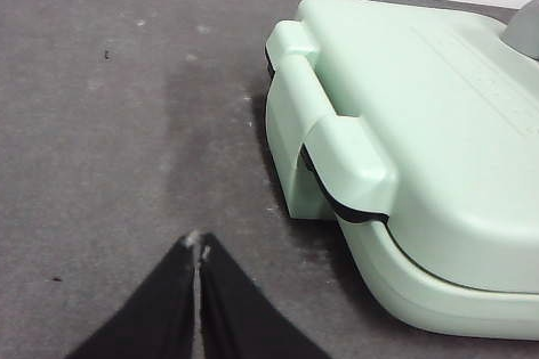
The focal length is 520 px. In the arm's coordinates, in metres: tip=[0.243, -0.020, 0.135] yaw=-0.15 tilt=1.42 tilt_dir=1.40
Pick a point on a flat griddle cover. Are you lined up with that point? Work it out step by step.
Flat griddle cover: at (428, 138)
Spot straight below the gripper: below the image
Offset right in the image: about 0.108 m
Offset up in the image: about 0.110 m
Image right, in the arm's axes = (cos(yaw), sin(yaw)) = (cos(-0.15), sin(-0.15)) = (0.989, -0.149)
Image up, in the arm's axes = (-sin(yaw), cos(yaw)) = (0.149, 0.989)
Move = offset right * image right + offset up * image up = 0.108 * (0.989, -0.149) + 0.110 * (0.149, 0.989) = (0.123, 0.093) m
Target = tip + move = (0.243, -0.020) + (0.123, 0.093) = (0.366, 0.073) m
Length of the move = sqrt(0.123^2 + 0.093^2) = 0.154 m
Lined up (within 0.02 m)? 0.154 >= 0.02, so no
